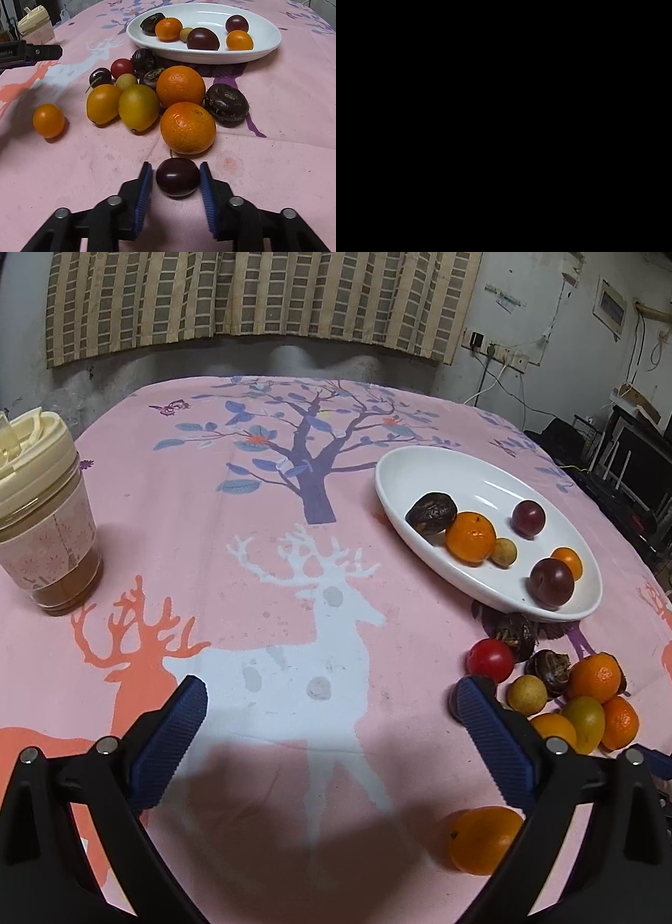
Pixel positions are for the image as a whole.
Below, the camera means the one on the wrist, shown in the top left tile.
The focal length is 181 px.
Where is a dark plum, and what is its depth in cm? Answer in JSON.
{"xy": [178, 177], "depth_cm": 11.0}
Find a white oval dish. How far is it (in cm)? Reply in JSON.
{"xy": [263, 51], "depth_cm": 18.8}
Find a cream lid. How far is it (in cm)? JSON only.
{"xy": [36, 25], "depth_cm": 26.0}
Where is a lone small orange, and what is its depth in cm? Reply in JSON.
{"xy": [48, 120], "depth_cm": 14.8}
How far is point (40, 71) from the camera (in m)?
0.274
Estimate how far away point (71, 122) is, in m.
0.179
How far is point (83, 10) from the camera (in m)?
1.012
